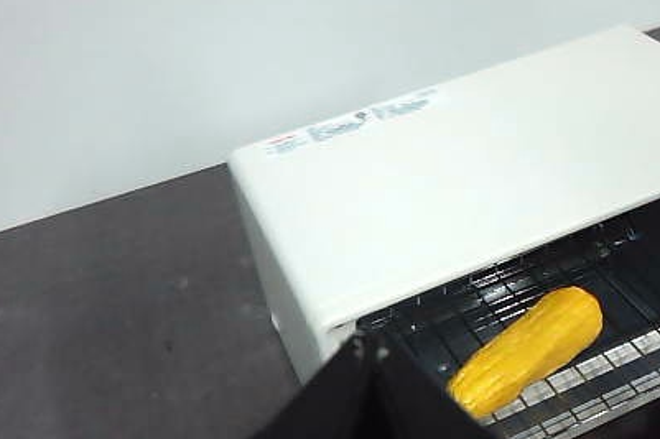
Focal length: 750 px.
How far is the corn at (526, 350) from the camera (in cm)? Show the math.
Actual size ≈ 4.0 cm
Endpoints: (507, 327), (547, 375)
Apparent size = √((547 - 507)² + (375 - 327)²) = 62 px
Depth = focal length × actual size / apparent size = 750 × 4.0 / 62 = 48.4 cm
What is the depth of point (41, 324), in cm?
73.3
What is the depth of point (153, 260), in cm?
79.1
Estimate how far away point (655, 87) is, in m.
0.543
